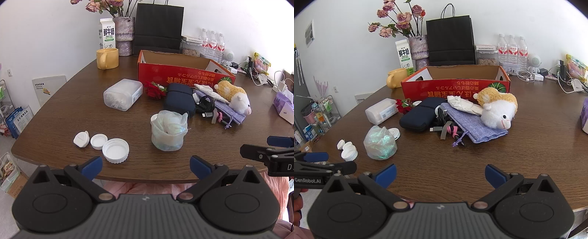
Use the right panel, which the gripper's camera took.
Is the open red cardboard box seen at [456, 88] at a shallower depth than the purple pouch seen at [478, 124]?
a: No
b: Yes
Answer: a
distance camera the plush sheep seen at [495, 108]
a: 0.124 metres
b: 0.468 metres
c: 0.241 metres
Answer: c
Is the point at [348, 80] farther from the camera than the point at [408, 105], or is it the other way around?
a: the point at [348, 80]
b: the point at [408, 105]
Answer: a
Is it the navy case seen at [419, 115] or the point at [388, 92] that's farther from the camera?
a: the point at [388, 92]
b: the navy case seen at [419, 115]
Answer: a
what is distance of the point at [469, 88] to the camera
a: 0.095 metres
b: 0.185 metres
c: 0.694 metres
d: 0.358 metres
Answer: d
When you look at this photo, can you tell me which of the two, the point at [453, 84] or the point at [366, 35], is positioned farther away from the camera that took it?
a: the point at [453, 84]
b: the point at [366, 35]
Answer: b
